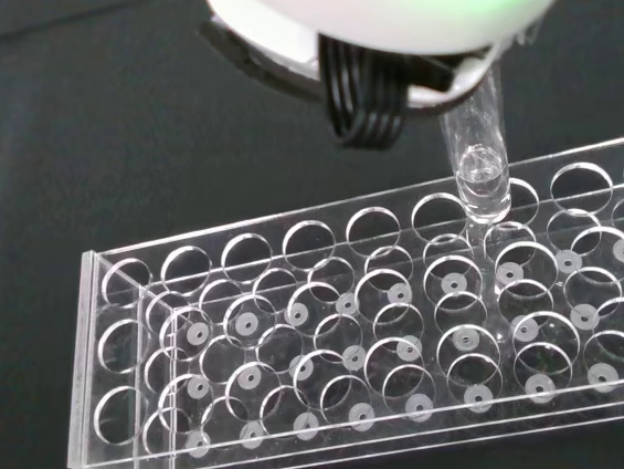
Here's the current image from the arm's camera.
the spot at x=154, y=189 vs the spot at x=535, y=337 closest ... The spot at x=535, y=337
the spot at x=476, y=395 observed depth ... 26.9 centimetres
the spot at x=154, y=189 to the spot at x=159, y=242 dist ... 10.8 centimetres
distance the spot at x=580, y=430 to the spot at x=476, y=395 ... 3.9 centimetres
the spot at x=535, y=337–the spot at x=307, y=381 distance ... 9.5 centimetres
